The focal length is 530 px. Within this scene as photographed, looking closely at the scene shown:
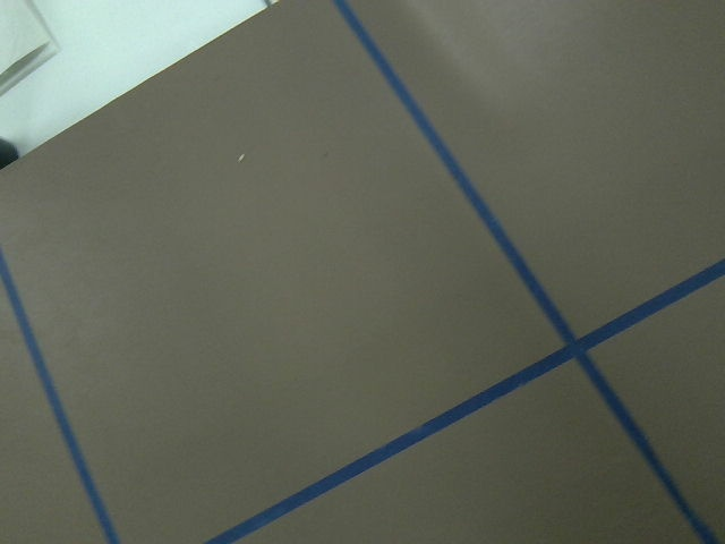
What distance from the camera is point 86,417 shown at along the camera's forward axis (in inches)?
17.60

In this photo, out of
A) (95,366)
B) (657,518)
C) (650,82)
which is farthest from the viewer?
(95,366)

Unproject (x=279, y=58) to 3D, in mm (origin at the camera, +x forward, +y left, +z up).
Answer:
(472, 75, 194)

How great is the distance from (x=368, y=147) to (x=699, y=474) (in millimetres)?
346

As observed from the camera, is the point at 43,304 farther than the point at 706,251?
Yes

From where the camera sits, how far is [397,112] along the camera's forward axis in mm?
445

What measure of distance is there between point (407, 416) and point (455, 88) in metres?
0.27

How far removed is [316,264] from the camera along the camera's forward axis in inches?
17.15

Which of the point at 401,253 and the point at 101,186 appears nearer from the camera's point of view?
the point at 401,253

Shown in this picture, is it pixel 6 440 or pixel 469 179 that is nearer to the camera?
pixel 469 179

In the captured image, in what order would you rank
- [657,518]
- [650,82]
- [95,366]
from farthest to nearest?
[95,366]
[650,82]
[657,518]

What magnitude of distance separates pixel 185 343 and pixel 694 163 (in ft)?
1.41

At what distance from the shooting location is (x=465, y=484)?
15.33 inches

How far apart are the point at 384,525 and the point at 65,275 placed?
1.141 ft

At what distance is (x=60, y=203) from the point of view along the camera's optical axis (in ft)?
1.59

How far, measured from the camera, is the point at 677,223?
39.4 centimetres

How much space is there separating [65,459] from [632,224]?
49.8 cm

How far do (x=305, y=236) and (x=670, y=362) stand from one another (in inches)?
11.53

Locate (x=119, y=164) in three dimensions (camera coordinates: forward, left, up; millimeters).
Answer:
(480, 222, 101)

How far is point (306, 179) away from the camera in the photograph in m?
0.45

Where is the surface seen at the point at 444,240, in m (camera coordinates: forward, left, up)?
(0.421, -0.065, 0.027)

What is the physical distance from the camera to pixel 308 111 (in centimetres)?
45.8

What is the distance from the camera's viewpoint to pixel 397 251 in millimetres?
426
